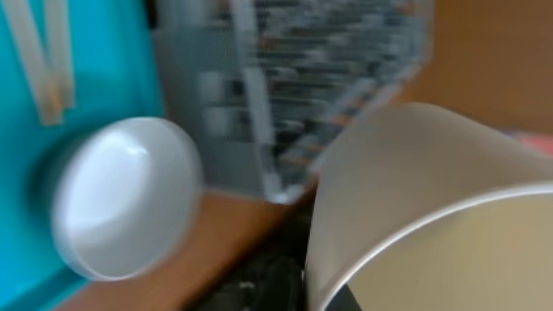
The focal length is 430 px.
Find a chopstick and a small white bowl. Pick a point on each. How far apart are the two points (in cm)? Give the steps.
Chopstick: at (12, 0), depth ~ 26.3 cm
Small white bowl: at (128, 190), depth ~ 35.7 cm
Offset across the image ~ 13.6 cm
Depth offset = 35.7 - 26.3 = 9.4 cm
Distance = sqrt(offset across the image**2 + depth offset**2) = sqrt(13.6**2 + 9.4**2) = 16.5 cm
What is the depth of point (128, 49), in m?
0.340
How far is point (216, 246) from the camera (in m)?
0.470
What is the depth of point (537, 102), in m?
0.862
